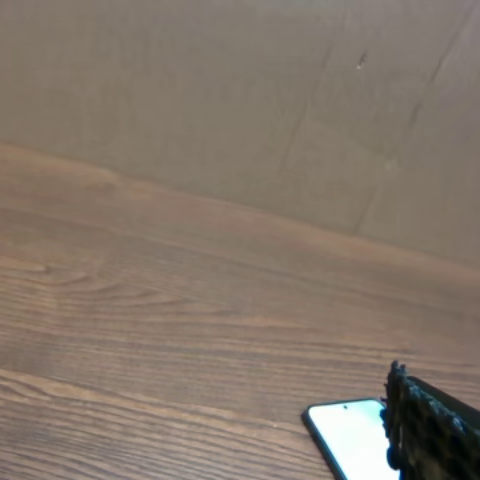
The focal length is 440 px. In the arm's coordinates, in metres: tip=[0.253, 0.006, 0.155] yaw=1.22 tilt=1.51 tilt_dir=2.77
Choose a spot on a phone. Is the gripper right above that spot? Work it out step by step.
Phone: pixel (344, 424)
Spot straight below the gripper: below the image
Gap right in the image ~ 0.170 m
Gap up in the image ~ 0.143 m
Image right, in the arm's axes = (cos(yaw), sin(yaw)) = (cos(1.22), sin(1.22)) = (0.344, 0.939)
Image up, in the arm's axes = (-sin(yaw), cos(yaw)) = (-0.939, 0.344)
Move = gap right * image right + gap up * image up = 0.170 * (0.344, 0.939) + 0.143 * (-0.939, 0.344) = (-0.076, 0.209) m
New position = tip + move = (0.253, 0.006) + (-0.076, 0.209) = (0.177, 0.215) m
Distance to move = sqrt((-0.076)**2 + 0.209**2) = 0.222 m
Lined up (within 0.02 m)? 0.222 >= 0.02, so no
